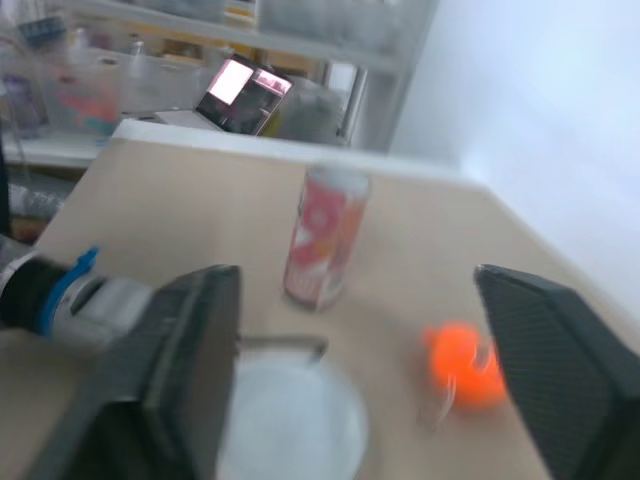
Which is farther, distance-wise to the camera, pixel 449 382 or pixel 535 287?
pixel 449 382

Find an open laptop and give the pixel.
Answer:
(243,92)

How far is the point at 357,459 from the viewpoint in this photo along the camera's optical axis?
1.009 feet

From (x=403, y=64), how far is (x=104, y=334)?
1.070 meters

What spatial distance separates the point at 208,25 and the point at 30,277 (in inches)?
33.06

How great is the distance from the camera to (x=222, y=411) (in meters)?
0.081

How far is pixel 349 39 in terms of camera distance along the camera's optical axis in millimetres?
1035

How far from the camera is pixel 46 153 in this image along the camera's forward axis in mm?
907

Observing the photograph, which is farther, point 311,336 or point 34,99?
point 34,99

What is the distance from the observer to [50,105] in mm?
954

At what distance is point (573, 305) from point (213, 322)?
0.219 ft

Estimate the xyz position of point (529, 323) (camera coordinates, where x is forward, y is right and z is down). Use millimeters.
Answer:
(79, 42, 17)

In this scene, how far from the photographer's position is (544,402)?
0.244ft

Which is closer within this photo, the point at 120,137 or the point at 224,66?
the point at 120,137

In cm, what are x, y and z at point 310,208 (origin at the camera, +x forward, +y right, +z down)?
(37.5, -1.1, -3.1)

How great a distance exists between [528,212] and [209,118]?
36.49 inches

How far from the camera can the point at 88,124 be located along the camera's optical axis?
3.323ft

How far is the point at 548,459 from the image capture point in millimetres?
74
